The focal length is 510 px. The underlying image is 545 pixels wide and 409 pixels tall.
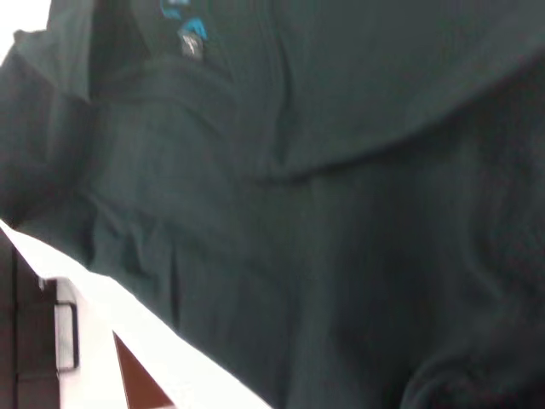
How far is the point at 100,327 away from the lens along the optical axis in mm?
817

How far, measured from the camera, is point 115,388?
0.775 metres

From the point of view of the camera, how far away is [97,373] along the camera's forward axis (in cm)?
80.6

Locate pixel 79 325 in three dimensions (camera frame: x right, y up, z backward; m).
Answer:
(-0.325, -0.196, -0.854)

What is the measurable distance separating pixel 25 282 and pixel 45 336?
97 millimetres

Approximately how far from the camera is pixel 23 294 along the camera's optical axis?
83.3 centimetres

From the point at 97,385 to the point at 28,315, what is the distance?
6.34 inches

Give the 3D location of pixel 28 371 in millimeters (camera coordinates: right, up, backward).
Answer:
(-391, -261, -817)

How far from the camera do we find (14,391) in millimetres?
787

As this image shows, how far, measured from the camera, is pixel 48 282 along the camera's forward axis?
87.4cm

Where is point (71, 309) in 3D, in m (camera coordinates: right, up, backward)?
(-0.344, -0.173, -0.867)

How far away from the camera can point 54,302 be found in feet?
2.875

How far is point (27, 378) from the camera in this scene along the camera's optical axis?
81.3cm

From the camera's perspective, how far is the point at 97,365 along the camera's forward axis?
80.8cm
